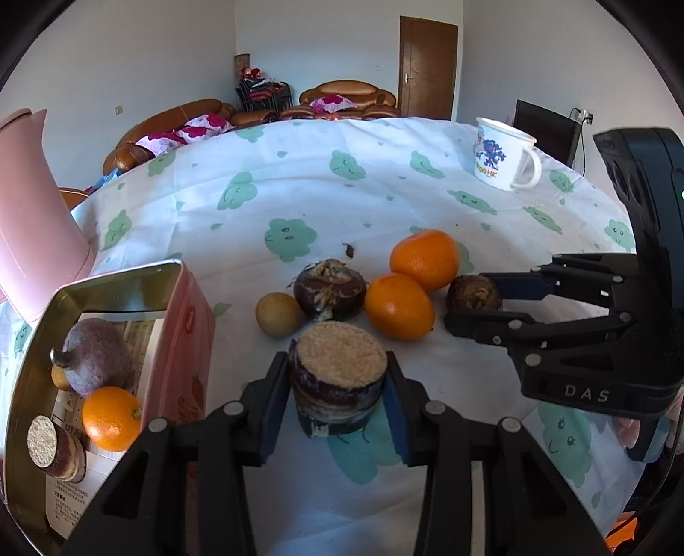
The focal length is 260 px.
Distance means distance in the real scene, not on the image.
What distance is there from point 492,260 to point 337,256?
13.4 centimetres

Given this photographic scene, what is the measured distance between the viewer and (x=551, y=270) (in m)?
0.125

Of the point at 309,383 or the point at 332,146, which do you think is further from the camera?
the point at 332,146

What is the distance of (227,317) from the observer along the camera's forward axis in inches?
6.38

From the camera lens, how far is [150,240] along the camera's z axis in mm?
228

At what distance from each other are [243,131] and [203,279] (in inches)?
9.71

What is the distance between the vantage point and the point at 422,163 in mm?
347

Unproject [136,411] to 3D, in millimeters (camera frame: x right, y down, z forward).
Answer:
(-102, 61, 94)

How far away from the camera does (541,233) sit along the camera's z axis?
234 millimetres

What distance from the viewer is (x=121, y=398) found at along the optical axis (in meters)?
0.092

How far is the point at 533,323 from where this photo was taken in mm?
99

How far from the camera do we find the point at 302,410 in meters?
0.101

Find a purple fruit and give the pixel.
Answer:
(100, 357)

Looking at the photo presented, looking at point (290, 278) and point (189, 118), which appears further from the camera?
point (189, 118)

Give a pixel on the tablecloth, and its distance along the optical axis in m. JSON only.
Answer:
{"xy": [384, 180], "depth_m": 0.302}

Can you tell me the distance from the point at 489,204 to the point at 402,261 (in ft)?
0.685

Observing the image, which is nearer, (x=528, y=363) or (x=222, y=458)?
(x=222, y=458)

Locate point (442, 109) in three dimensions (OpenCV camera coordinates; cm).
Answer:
(170.1, -288.9, 311.6)

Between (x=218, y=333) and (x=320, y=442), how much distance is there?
93 millimetres
